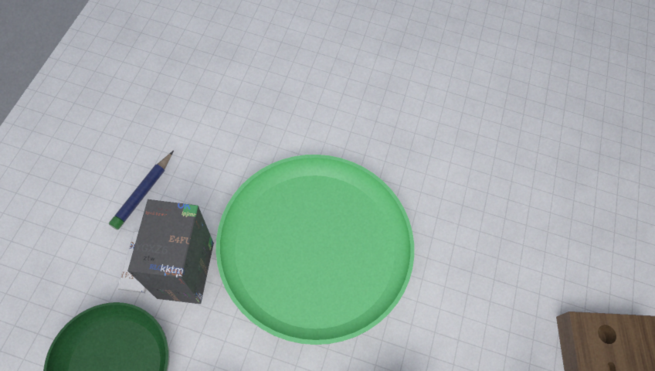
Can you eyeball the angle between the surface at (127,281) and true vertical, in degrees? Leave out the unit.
90
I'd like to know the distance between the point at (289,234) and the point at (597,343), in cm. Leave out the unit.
26.9
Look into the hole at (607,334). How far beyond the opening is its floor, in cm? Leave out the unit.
1.5
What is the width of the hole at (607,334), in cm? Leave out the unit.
1.5
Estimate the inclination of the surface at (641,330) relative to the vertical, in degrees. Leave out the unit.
90
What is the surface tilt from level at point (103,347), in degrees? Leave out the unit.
0
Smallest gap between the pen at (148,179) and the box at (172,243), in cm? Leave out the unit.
4.3
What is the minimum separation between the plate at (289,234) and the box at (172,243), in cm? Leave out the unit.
0.5
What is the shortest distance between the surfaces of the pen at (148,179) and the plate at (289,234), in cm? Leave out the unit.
7.4
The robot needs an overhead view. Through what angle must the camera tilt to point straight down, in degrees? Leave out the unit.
25
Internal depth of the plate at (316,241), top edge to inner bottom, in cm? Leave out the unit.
1.5
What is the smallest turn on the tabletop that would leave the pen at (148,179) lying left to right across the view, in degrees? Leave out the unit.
61
